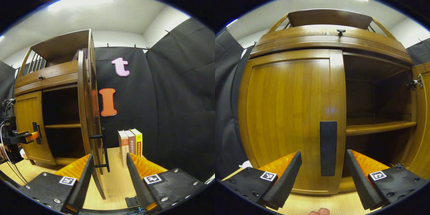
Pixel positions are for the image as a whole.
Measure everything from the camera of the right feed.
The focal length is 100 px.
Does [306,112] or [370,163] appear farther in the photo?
[306,112]

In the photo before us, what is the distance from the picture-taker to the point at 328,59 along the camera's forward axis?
0.204 metres

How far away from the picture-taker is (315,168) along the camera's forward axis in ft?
0.655

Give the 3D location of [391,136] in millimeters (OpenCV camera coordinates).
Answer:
(325, 156, 345)

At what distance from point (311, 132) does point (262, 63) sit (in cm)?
24.1

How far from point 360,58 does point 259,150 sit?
0.406m

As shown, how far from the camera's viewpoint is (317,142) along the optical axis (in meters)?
0.201

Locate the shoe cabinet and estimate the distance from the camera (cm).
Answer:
(327, 44), 19.9 cm

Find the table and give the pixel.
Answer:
(318, 204)

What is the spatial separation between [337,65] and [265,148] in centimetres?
29.6

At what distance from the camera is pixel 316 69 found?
0.203 meters

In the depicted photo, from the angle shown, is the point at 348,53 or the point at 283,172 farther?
the point at 348,53

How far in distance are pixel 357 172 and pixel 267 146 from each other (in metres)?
0.217

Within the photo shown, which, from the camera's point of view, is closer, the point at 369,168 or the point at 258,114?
the point at 369,168

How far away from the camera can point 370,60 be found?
22.5cm

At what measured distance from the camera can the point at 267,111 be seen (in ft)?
0.642

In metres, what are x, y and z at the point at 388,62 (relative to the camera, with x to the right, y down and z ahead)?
(0.204, -0.158, 0.212)

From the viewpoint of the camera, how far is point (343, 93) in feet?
0.668

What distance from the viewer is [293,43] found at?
0.198m
